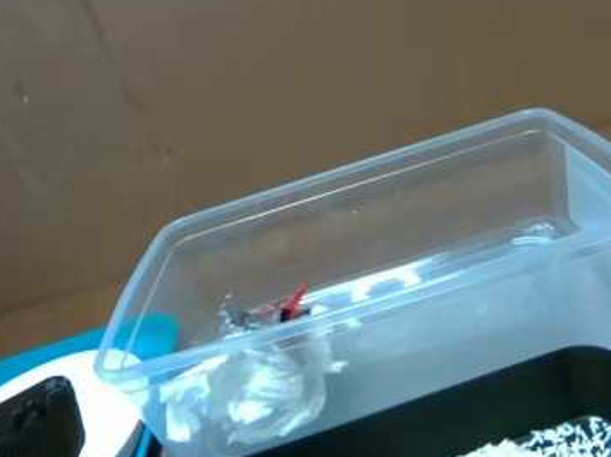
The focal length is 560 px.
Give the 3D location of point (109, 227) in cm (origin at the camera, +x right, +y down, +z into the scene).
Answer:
(-22.1, -0.2, 65.0)

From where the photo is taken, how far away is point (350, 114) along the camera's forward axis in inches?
23.50

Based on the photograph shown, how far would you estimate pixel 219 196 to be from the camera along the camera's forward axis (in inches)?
25.07

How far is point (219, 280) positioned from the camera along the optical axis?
47.4 cm

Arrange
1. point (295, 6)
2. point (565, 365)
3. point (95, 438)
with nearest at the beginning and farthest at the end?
1. point (565, 365)
2. point (95, 438)
3. point (295, 6)

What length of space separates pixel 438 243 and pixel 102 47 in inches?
14.91

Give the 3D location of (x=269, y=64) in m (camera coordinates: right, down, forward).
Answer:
(-0.036, -0.169, 0.570)

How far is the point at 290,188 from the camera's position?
0.444 meters

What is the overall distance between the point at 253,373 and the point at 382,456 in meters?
0.081

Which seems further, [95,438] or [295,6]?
[295,6]

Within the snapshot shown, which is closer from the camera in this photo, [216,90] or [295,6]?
[295,6]

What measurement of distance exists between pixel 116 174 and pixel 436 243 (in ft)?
1.180

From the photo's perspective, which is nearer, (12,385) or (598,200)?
(598,200)

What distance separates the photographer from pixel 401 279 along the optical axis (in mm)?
464

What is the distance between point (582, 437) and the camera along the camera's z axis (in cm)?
28.1

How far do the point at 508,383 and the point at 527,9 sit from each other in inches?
16.76

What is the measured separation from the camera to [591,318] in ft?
0.962

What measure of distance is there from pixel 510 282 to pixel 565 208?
0.173 metres

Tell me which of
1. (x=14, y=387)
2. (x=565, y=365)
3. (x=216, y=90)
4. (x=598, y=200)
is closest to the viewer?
(x=565, y=365)

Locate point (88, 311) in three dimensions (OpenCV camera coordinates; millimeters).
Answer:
(-232, 89, 622)

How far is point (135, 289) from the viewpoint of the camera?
376mm

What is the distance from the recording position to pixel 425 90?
0.586 m

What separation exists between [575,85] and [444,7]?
0.174 m
